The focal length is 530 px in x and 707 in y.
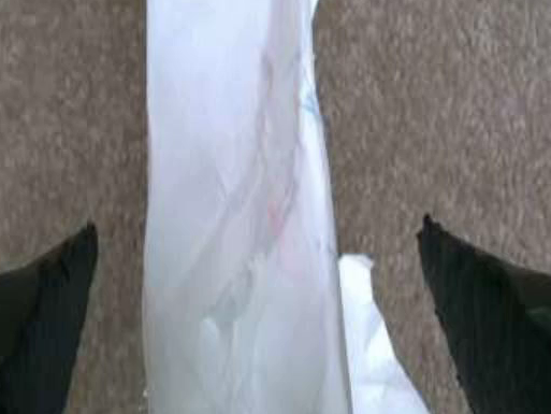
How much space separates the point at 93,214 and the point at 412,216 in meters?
0.114

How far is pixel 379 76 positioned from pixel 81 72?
11.0 centimetres

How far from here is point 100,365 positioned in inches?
6.37

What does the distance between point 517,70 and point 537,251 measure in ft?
0.179

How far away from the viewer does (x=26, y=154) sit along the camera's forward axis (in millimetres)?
169

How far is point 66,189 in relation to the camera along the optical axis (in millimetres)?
170

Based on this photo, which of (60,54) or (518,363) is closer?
(518,363)

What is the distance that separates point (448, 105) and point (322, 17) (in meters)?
0.054

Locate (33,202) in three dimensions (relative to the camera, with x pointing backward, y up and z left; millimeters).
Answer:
(-167, 1, 80)

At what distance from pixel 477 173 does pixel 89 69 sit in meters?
0.145

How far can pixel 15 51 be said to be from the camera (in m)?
0.176

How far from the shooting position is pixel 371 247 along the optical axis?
192 millimetres

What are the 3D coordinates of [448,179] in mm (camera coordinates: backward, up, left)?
(-204, 7, -64)

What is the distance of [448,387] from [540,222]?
2.41 inches

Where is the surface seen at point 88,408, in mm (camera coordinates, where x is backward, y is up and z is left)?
(-159, -48, 60)

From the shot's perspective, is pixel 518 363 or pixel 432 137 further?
pixel 432 137

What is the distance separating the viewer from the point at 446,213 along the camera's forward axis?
0.658 feet

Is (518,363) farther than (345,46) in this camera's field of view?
No

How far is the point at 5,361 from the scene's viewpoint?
3.17 inches

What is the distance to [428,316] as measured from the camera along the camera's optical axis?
191 mm

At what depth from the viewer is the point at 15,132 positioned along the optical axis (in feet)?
0.558
